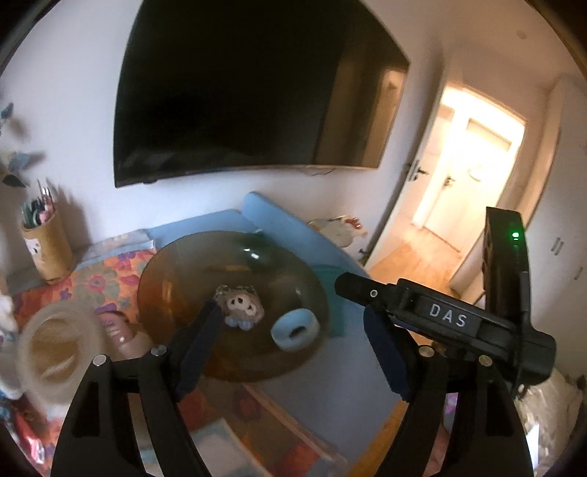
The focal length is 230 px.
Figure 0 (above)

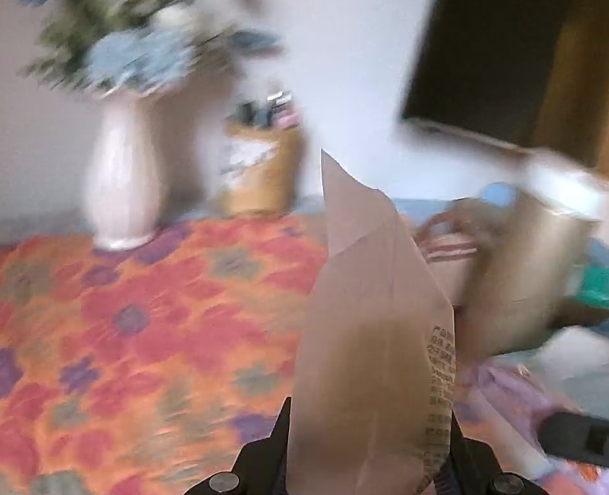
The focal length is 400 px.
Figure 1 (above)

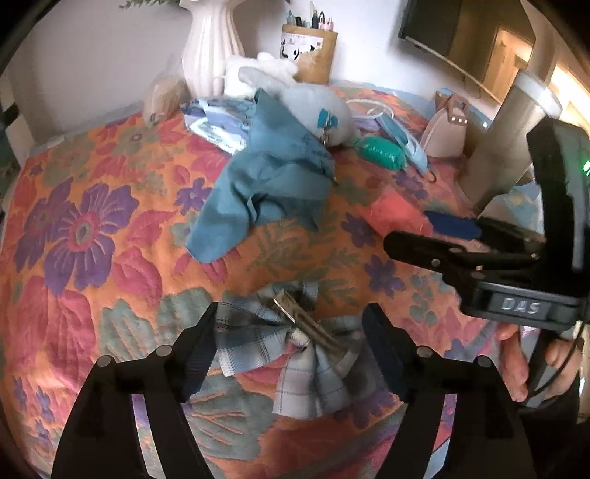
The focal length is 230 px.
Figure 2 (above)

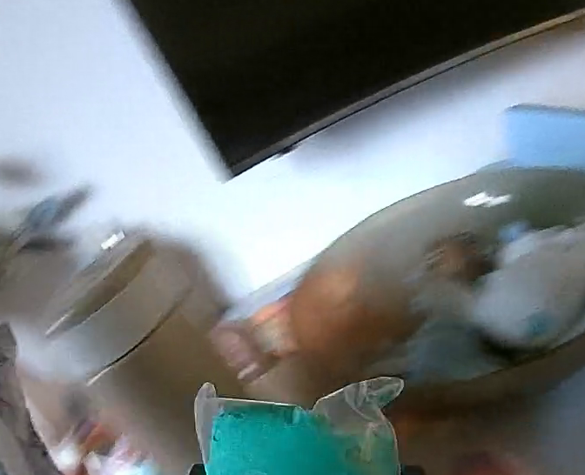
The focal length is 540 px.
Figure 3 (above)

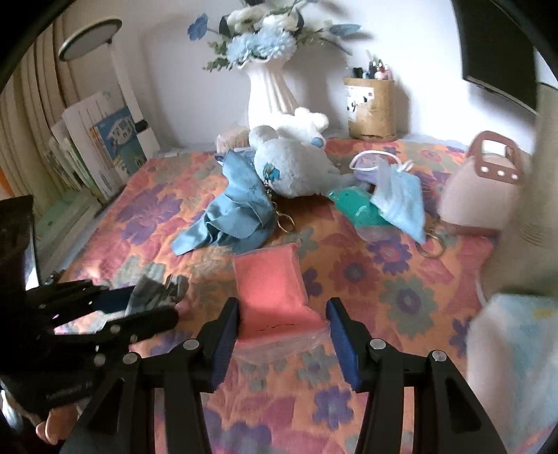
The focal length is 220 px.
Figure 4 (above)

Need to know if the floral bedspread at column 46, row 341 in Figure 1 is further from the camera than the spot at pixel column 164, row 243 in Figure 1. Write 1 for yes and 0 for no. 0
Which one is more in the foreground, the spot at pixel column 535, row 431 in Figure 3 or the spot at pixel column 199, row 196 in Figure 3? the spot at pixel column 535, row 431 in Figure 3
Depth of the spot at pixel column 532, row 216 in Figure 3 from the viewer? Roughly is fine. 0.40m
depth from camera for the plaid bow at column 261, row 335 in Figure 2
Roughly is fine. 0.10m
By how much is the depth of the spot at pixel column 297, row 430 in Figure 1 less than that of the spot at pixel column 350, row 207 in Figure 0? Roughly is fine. 1.00m
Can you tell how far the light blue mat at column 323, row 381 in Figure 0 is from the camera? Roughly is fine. 0.29m
